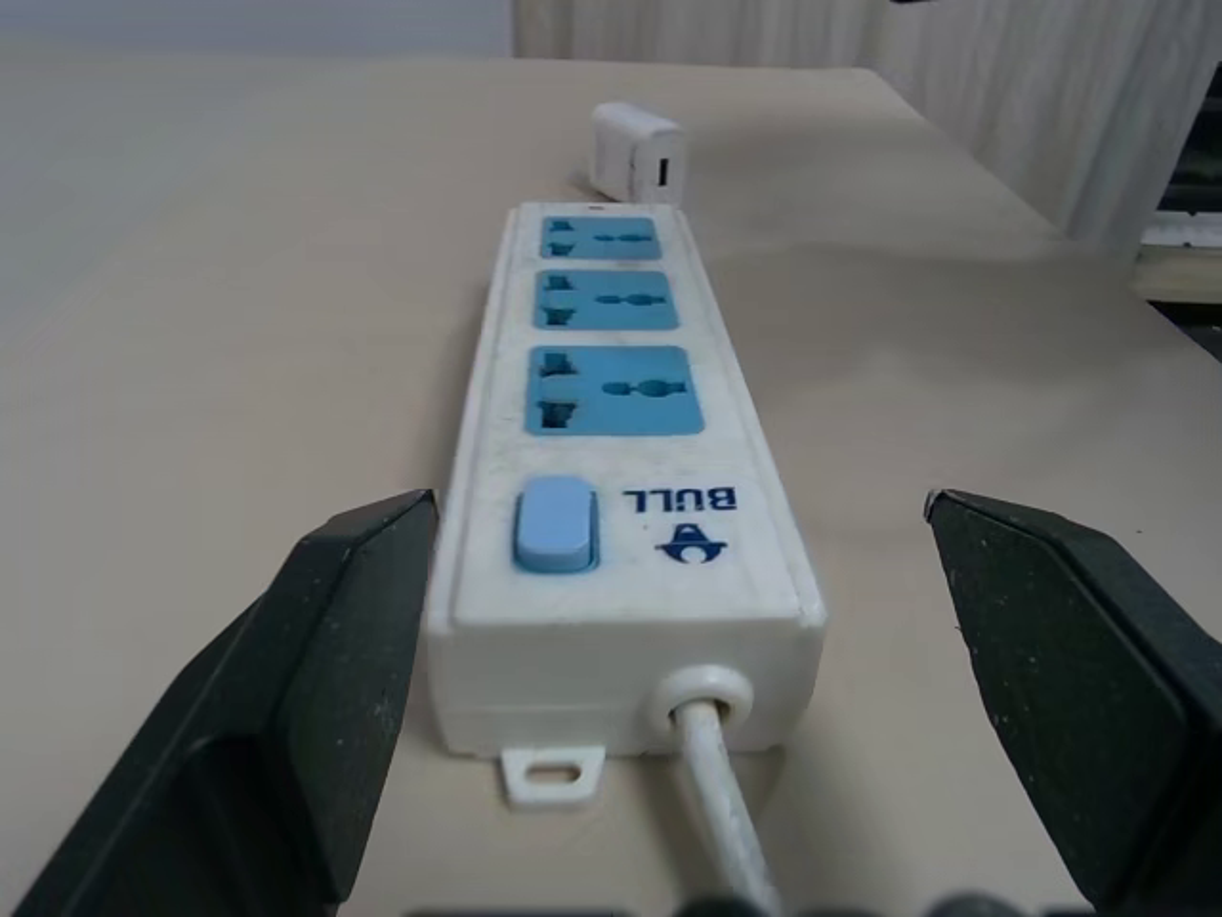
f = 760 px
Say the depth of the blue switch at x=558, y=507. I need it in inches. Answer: The blue switch at x=558, y=507 sits about 4.6 in away.
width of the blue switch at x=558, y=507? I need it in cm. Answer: Around 1.2 cm, I'd say.
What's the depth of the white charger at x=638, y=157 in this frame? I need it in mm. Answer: It's roughly 298 mm from the lens.
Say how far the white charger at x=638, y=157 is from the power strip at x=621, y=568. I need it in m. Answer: About 0.232 m, straight-line.
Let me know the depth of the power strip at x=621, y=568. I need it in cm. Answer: Roughly 11.0 cm from the viewpoint.
